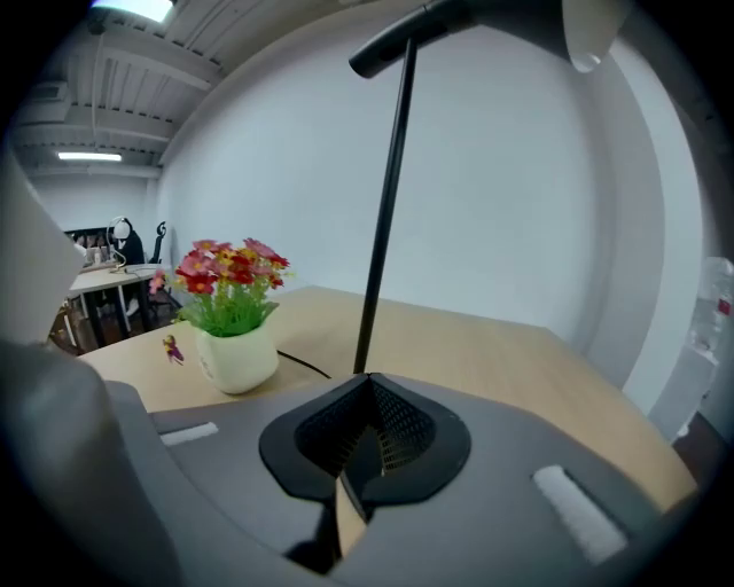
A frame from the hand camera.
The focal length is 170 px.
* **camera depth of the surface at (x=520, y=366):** 0.260 metres
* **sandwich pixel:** sandwich not visible
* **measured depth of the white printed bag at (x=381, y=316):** not in this picture
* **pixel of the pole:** (x=384, y=194)
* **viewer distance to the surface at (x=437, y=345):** 0.328 metres
